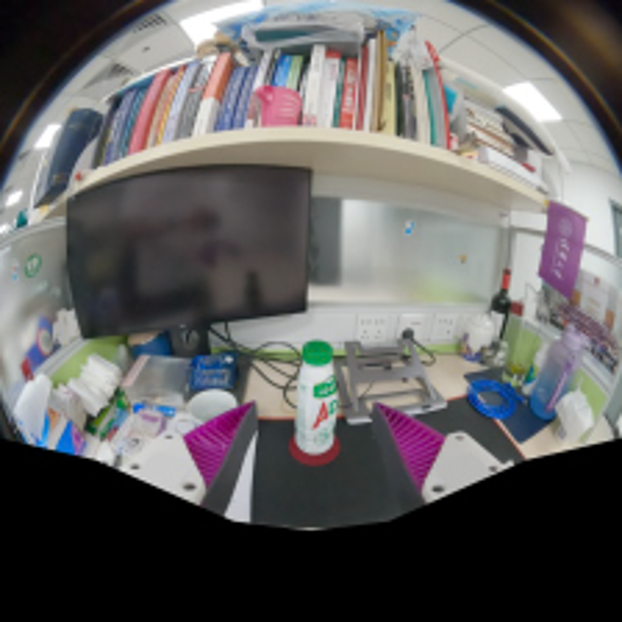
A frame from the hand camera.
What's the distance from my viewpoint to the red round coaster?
Around 34.5 centimetres.

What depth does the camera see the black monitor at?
Around 38.6 centimetres.

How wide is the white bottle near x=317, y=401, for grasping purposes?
Around 5.4 centimetres.

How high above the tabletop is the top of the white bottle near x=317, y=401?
Around 19.6 centimetres.

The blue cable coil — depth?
Around 48.3 centimetres.

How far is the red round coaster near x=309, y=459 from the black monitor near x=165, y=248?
Around 45.5 centimetres.

